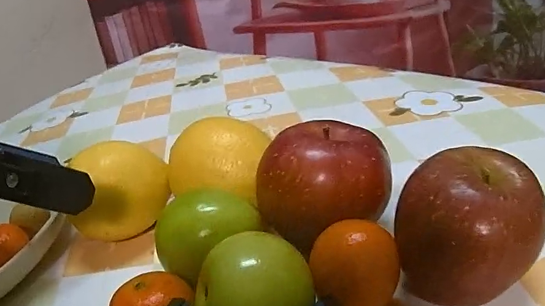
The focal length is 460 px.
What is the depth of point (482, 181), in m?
0.153
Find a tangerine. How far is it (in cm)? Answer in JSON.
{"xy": [353, 259], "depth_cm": 16.3}
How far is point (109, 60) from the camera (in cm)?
88.0
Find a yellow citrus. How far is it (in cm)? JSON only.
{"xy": [128, 176], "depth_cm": 23.6}
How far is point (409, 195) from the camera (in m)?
0.168
